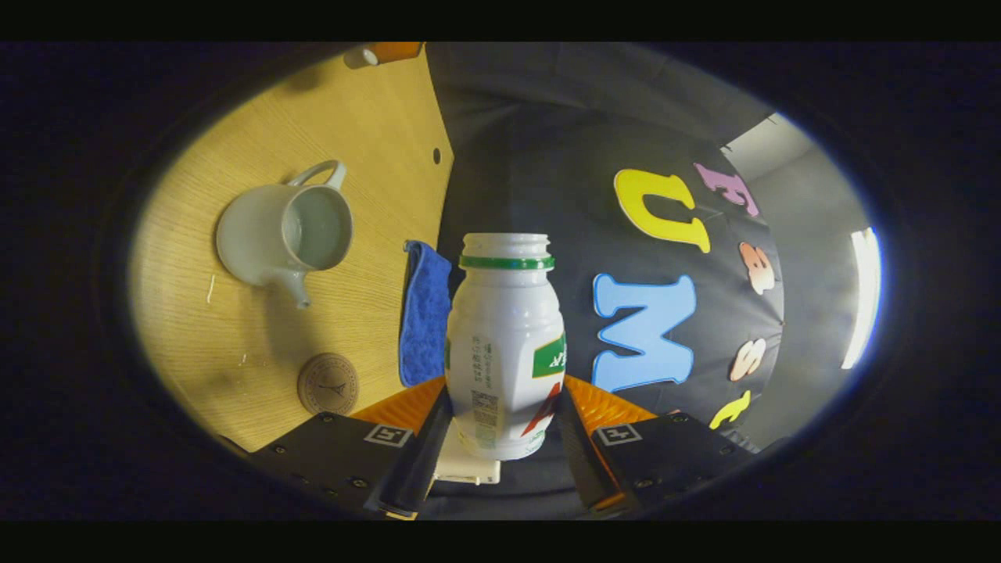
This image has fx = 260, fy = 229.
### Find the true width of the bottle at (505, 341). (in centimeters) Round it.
The bottle at (505, 341): about 5 cm.

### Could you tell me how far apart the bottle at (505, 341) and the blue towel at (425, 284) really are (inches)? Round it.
11 in

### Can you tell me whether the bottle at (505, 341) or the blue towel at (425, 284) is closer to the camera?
The bottle is the nearer one.

